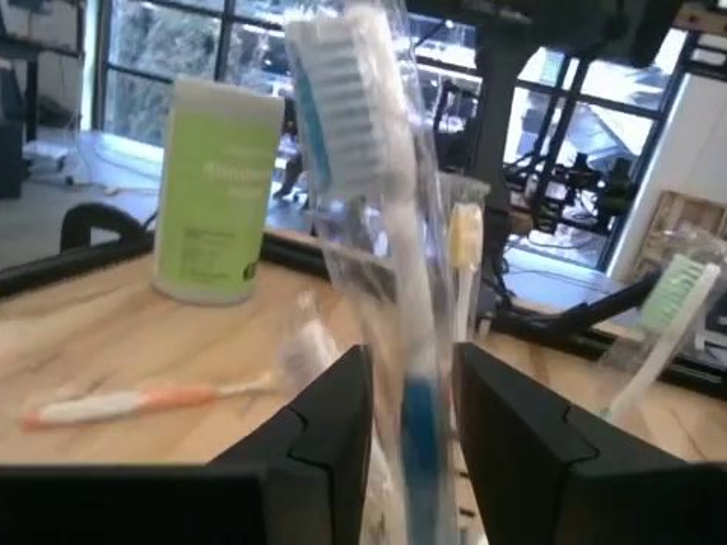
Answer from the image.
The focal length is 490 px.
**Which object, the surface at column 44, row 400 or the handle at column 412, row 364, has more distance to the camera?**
The surface at column 44, row 400.

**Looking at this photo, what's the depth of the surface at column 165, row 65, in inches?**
185.9 inches.

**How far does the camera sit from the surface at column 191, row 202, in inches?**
18.4 inches.

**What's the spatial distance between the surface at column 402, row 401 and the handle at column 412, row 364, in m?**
0.008 meters.

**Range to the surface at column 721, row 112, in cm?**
364.9 centimeters.

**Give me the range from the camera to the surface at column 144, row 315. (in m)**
0.456 meters.

